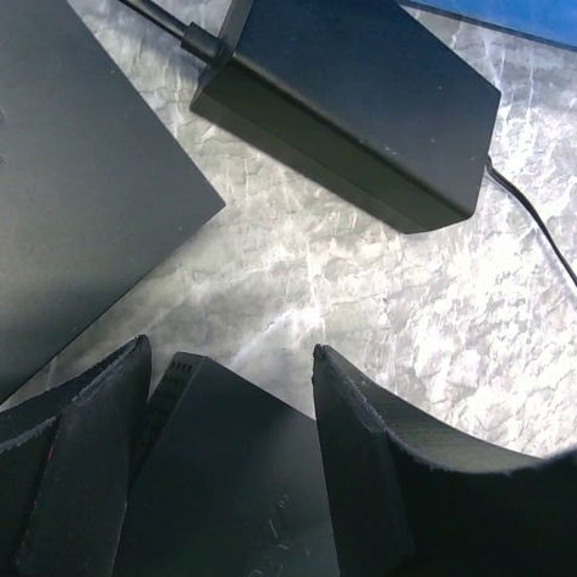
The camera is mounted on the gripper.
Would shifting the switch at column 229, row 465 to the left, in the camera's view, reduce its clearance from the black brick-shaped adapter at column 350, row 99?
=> no
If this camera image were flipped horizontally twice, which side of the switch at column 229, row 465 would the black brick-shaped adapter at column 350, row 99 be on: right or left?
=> right
